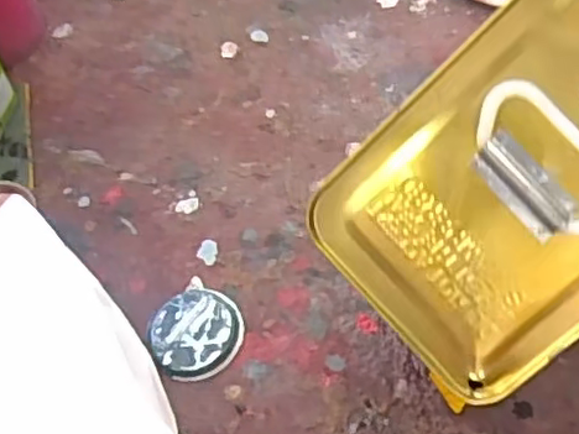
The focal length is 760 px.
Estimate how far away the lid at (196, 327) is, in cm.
49.5
